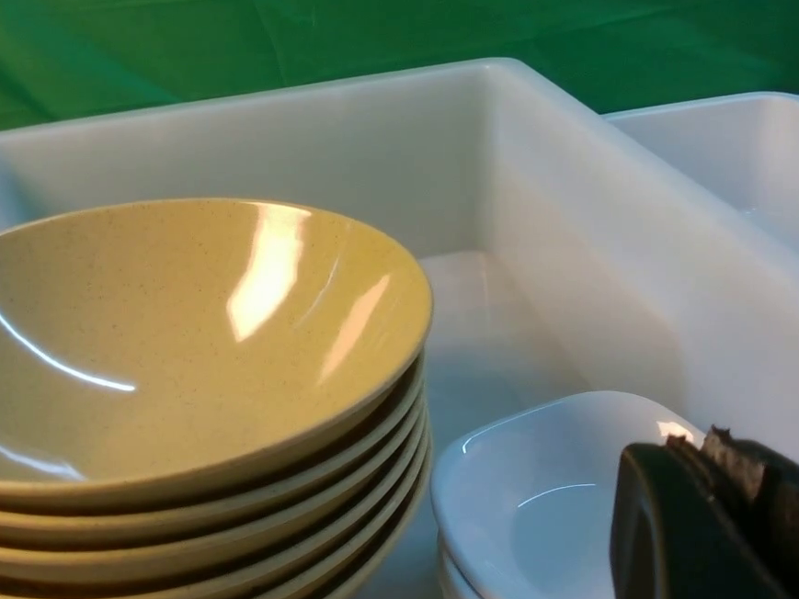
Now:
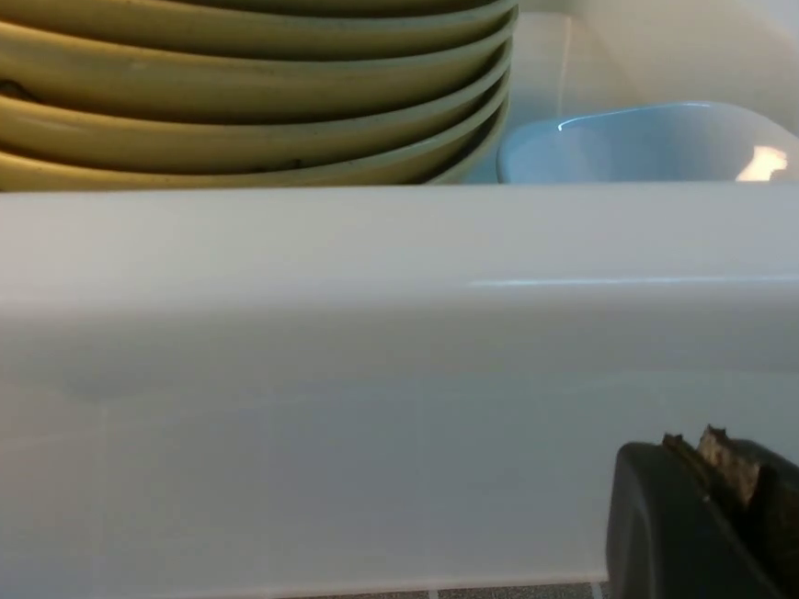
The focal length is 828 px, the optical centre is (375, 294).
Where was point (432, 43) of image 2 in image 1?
[351, 464]
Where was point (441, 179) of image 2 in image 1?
[380, 557]
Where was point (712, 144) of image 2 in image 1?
[614, 430]
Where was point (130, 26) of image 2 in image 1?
[99, 536]
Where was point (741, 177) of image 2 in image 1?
hidden
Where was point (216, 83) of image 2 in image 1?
[175, 560]
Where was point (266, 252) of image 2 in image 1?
out of view
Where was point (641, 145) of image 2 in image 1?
[554, 442]
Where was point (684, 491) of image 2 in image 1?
on the gripper
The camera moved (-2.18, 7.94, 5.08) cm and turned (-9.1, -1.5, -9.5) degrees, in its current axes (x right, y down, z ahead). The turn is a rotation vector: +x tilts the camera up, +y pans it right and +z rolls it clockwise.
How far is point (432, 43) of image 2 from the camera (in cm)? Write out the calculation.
Same point in image 1: (351, 464)
Lens distortion: small
Without the rotation = (351, 464) rotated by (9.1, 1.5, 9.5) degrees = (356, 326)
Parallax in y = 326 - 43 = 283 px
Pixels from centre = 326 - 294 = 32 px
Depth = (focal length × move down - pixels from centre × move ahead) / parallax = (828 × 7.94 - 32 × 5.08) / 283 = (6574.32 - 162.56) / 283 = 6411.76 / 283 = 22.7 cm
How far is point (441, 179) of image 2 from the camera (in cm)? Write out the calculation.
Same point in image 1: (380, 557)
Lens distortion: small
Without the rotation = (380, 557) rotated by (9.1, 1.5, 9.5) degrees = (370, 418)
Parallax in y = 418 - 179 = 239 px
Pixels from centre = 418 - 294 = 124 px
Depth = (focal length × move down - pixels from centre × move ahead) / parallax = (828 × 7.94 - 124 × 5.08) / 239 = (6574.32 - 629.92) / 239 = 5944.4 / 239 = 24.9 cm
